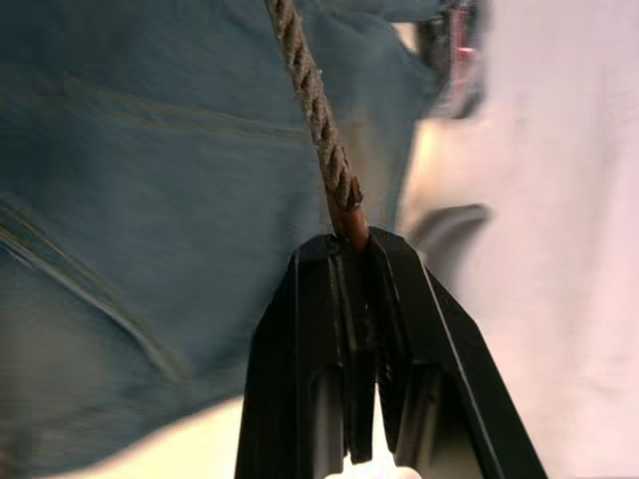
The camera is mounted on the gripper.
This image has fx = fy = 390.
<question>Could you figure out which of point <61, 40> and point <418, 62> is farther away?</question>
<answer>point <418, 62></answer>
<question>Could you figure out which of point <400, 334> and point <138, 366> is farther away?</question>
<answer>point <138, 366></answer>
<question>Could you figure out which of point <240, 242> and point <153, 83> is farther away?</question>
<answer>point <240, 242></answer>
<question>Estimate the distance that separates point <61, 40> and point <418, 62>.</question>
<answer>approx. 16.3 inches</answer>
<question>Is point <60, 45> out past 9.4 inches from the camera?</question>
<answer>no</answer>
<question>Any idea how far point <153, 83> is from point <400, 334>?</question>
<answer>approx. 7.3 inches</answer>
